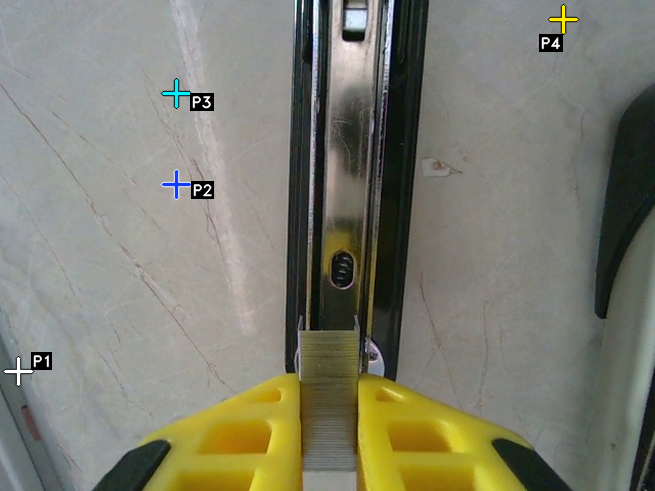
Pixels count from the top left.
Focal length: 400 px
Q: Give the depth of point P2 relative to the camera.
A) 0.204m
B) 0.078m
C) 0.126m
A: C
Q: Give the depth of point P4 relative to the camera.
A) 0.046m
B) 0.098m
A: B
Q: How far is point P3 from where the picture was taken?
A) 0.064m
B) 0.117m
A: B
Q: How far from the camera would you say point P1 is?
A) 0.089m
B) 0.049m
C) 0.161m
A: C
